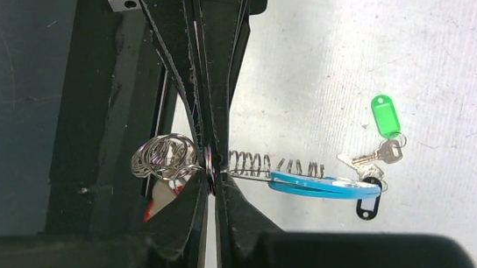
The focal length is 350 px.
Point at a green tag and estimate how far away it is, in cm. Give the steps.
Position in the image: (387, 120)
Edge pixels: (379, 96), (392, 138)
Span in pixels = sqrt((392 - 379)^2 + (138 - 96)^2) = 44 px
Physical span ≈ 4.8 cm
Depth = focal length * physical span / span in pixels = 350 * 4.8 / 44 = 38.2 cm
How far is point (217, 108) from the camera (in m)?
0.136
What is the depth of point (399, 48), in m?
0.377
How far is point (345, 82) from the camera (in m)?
0.389
